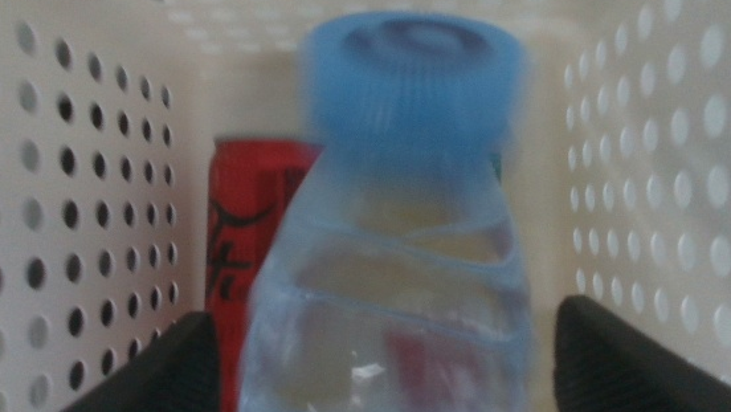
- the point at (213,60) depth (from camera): 0.246 m
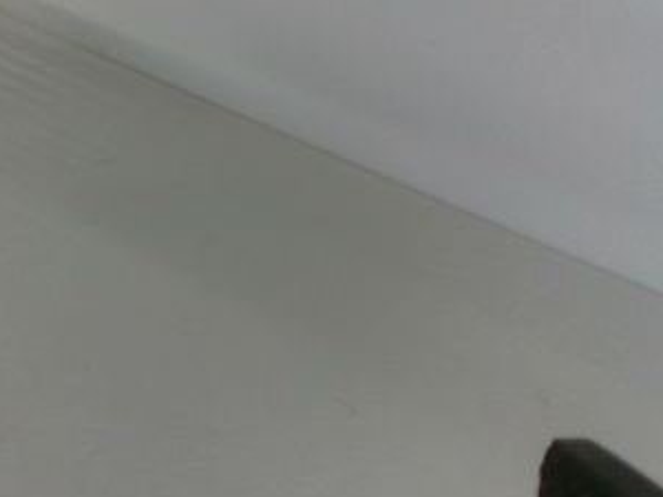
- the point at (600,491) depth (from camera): 0.105 m
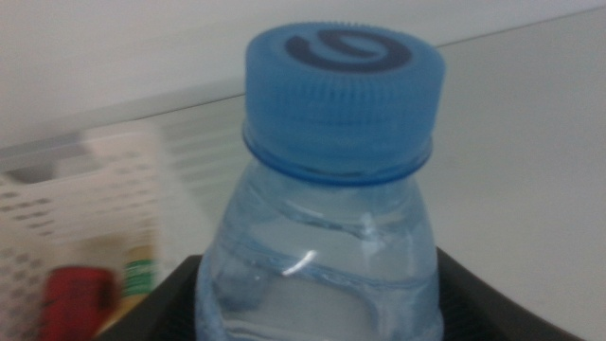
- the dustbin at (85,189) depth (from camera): 0.337 m
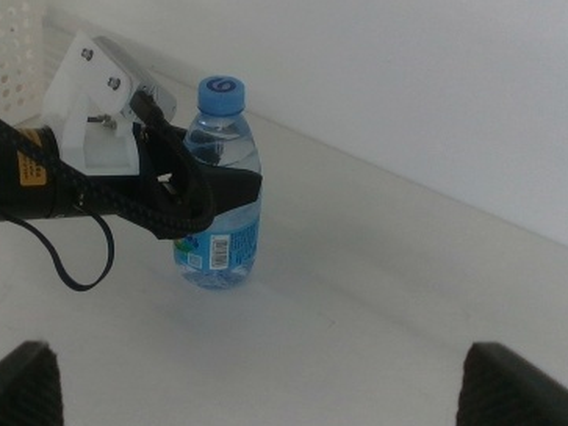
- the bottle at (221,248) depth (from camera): 0.496 m
